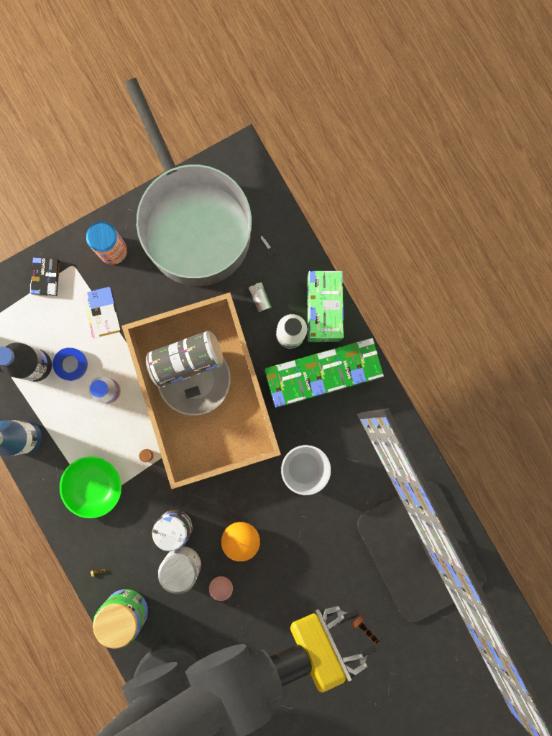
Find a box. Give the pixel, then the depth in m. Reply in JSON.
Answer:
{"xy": [44, 277], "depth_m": 1.756}

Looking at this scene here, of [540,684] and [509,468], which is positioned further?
[509,468]

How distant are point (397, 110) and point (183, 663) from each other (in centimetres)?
160.6

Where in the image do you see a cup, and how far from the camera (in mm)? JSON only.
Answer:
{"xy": [305, 470], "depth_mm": 1760}

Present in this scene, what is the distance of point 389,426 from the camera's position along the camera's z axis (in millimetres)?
1300

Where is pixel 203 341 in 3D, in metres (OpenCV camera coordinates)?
(-0.125, -0.045, 1.653)

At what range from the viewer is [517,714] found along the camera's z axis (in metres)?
1.52

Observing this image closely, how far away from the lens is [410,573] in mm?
1746

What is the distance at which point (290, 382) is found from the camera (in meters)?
1.70

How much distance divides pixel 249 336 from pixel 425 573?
537 mm

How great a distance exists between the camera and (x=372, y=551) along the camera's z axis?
5.733ft

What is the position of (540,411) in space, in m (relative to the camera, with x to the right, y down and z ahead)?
(0.706, 0.116, 2.578)

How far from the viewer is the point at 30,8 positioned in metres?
2.62

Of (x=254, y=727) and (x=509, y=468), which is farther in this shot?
(x=509, y=468)

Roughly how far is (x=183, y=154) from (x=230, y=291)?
0.94 metres

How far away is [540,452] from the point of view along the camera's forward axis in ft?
8.44

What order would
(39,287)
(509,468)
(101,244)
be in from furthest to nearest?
(509,468) → (39,287) → (101,244)

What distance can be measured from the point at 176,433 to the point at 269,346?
0.23 meters

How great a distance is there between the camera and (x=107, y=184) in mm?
2594
